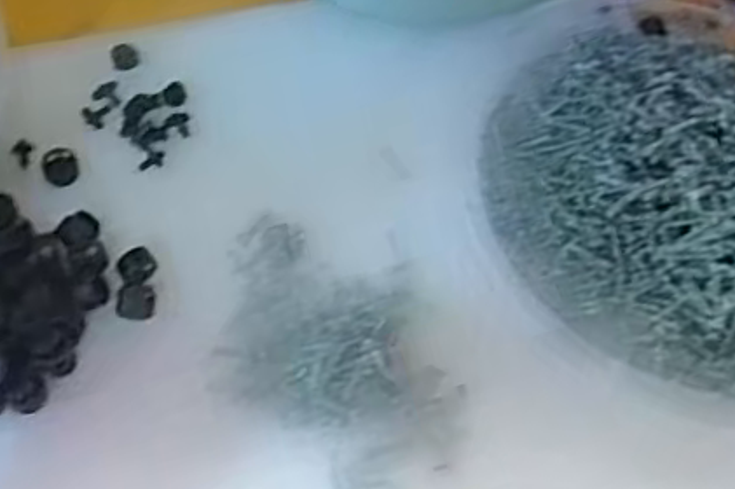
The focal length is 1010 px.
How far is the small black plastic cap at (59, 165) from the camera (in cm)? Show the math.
Edges: (59, 147), (59, 188)
Actual size ≈ 2.0 cm
Size in pixels = 188 - 147 = 41 px
Distance from the camera = focal length × actual size / size in pixels = 1010 × 2.0 / 41 = 49.3 cm
